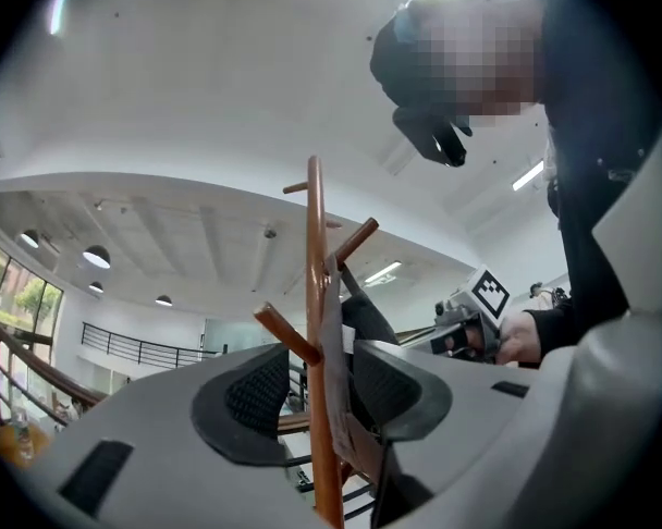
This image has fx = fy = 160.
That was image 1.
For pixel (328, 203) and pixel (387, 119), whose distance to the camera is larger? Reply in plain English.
Pixel (387, 119) is further away.

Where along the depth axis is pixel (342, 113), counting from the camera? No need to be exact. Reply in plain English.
Approximately 1.4 metres.

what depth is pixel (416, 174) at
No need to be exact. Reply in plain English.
Approximately 2.0 metres.

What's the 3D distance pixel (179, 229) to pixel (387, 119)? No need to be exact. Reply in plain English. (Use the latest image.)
The distance is about 4.1 metres.

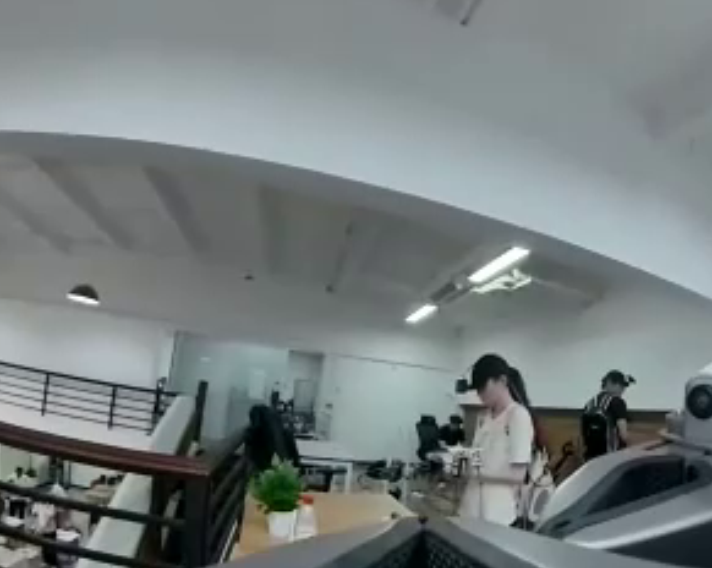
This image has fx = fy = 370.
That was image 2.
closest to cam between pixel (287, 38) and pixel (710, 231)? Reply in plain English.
The nearer one is pixel (287, 38).

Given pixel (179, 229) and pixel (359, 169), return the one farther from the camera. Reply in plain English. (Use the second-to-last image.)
It would be pixel (179, 229).

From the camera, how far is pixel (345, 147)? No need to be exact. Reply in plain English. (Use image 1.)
Approximately 1.7 metres.

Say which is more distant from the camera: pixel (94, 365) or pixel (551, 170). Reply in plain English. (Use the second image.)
Pixel (94, 365) is more distant.

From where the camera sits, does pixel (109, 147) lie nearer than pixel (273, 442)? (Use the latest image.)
yes

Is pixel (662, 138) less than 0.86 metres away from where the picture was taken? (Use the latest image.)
no

